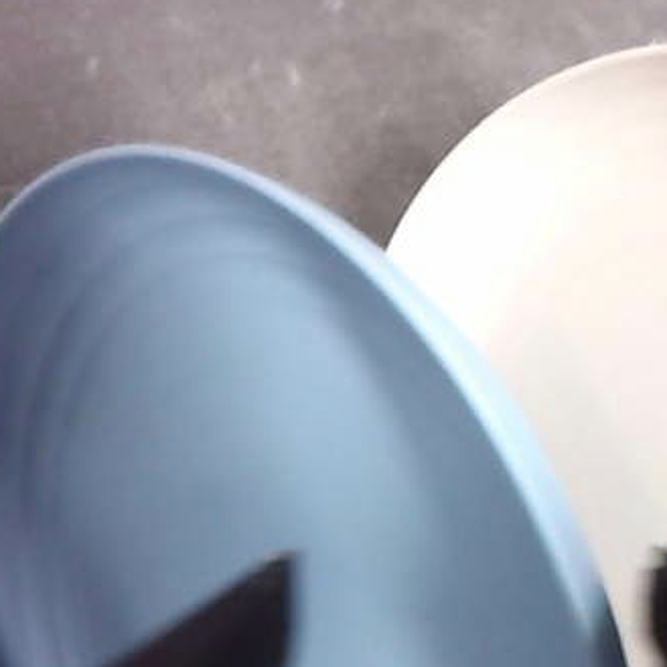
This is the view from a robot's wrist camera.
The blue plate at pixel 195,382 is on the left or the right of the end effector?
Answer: left
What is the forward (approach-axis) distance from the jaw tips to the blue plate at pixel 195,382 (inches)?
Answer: 2.3
